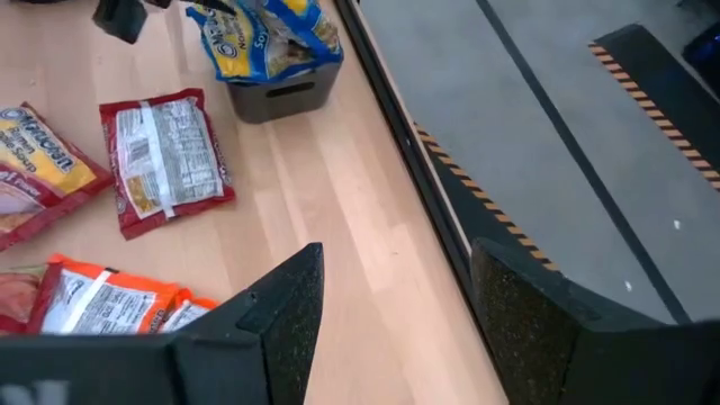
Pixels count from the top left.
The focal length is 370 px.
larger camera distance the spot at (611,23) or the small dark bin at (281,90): the spot at (611,23)
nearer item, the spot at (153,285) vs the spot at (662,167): the spot at (153,285)
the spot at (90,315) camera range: 32.2 centimeters
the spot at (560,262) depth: 142.5 centimeters
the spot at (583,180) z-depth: 159.3 centimeters
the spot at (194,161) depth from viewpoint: 38.8 centimeters
